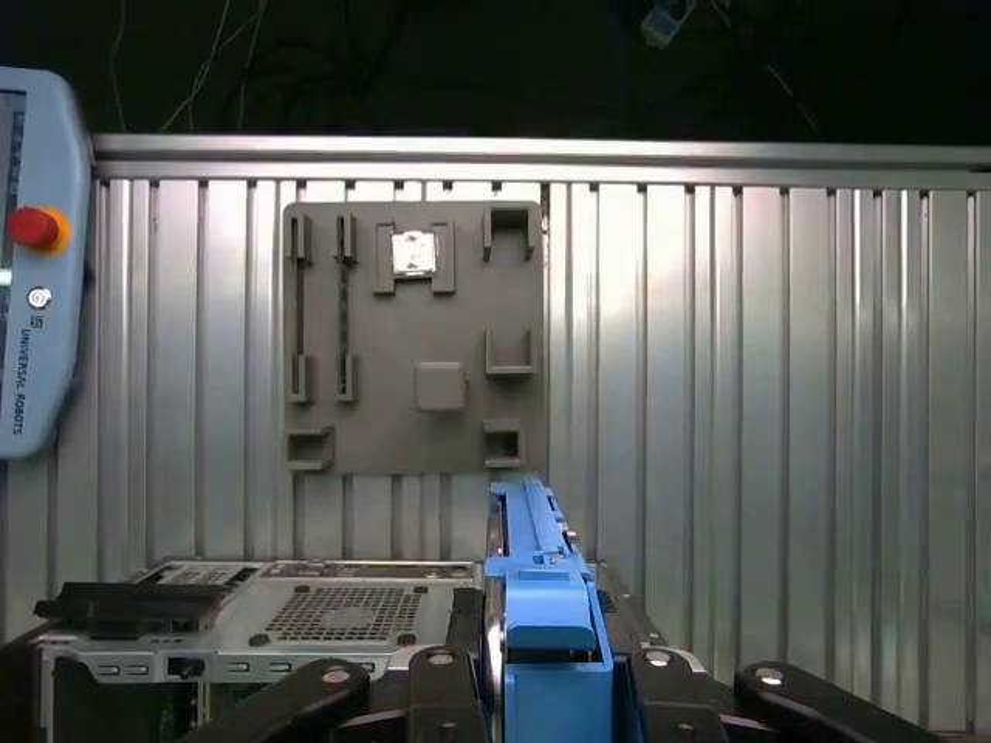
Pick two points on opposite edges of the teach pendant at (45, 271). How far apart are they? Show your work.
Physical size ≈ 28.5 cm
Opposite edges: (45, 71), (45, 446)
Apparent size = 446 − 71 = 375 px
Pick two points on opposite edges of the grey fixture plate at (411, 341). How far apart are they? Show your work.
Physical size ≈ 21.8 cm
Opposite edges: (411, 201), (415, 473)
Apparent size = √((415 − 411)² + (473 − 201)²) = 272 px
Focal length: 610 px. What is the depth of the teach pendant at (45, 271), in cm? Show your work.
Distance = focal length × physical size ÷ apparent size = 610 × 28.5 ÷ 375 = 46.4 cm
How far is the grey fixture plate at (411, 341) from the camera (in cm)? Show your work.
Distance = focal length × physical size ÷ apparent size = 610 × 21.8 ÷ 272 = 48.9 cm
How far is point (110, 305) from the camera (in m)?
0.493
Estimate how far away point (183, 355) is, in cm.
49.5
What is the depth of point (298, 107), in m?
1.329
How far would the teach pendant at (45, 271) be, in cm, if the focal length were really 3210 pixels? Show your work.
Distance = focal length × physical size ÷ apparent size = 3210 × 28.5 ÷ 375 = 244.0 cm
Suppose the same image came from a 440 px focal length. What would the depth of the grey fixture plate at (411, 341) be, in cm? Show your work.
Distance = focal length × physical size ÷ apparent size = 440 × 21.8 ÷ 272 = 35.3 cm
